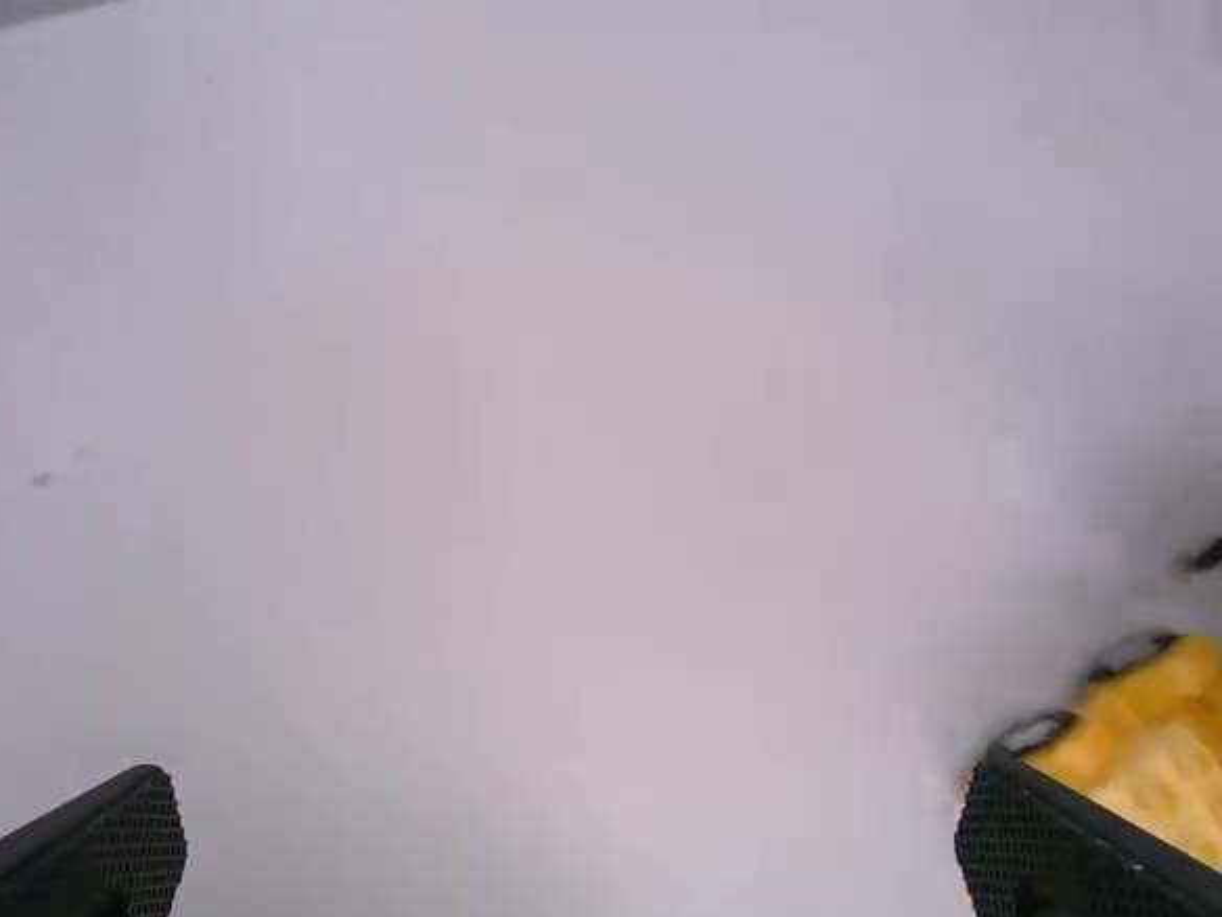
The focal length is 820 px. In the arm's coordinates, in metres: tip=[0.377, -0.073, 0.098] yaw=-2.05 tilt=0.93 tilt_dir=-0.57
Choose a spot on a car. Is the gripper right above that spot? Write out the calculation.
Car: pixel (1160, 765)
Going straight down, the gripper lands at: (511, 868)
Error right in the picture ≈ 0.167 m
Error up in the picture ≈ 0.024 m
Picture right, in the arm's axes = (cos(yaw), sin(yaw)) = (cos(-2.05), sin(-2.05)) = (-0.461, -0.887)
Picture up, in the arm's axes = (-sin(yaw), cos(yaw)) = (0.887, -0.461)
Move = error right · picture right + error up · picture up = 0.167 · (-0.461, -0.887) + 0.024 · (0.887, -0.461) = (-0.056, -0.159) m
Target = tip + move = (0.377, -0.073) + (-0.056, -0.159) = (0.321, -0.232) m
Distance to move = √((-0.056)² + (-0.159)²) = 0.169 m
Lined up (within 0.02 m)? 0.169 ≥ 0.02, so no
